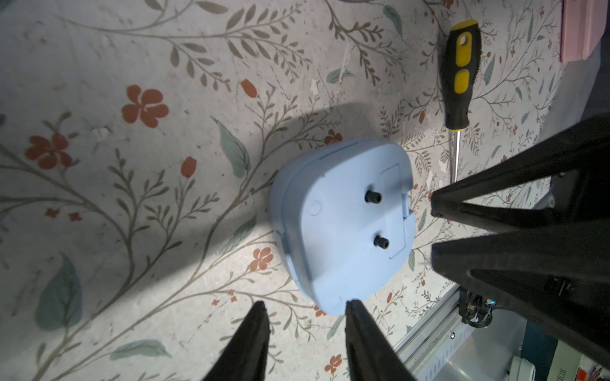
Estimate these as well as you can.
[request] gap between jaw tips and the screwdriver near (x=460, y=62), in centimetres? Number only.
[reply] 21.1
